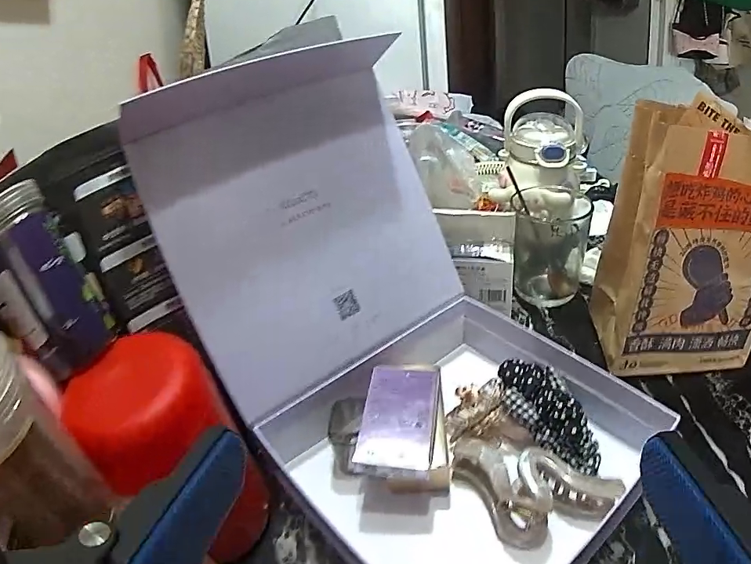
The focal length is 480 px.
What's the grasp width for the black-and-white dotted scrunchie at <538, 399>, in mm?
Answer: It's about 40 mm across.
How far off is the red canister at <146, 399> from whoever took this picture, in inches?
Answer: About 8.7 in.
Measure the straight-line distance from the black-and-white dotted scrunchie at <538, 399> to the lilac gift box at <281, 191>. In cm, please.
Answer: Estimated: 24.7 cm.
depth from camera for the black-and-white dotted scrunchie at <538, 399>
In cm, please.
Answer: About 34.5 cm from the camera.
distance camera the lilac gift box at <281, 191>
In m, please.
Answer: I'd say 0.342 m.
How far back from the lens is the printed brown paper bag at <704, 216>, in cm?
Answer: It's 33.1 cm away.
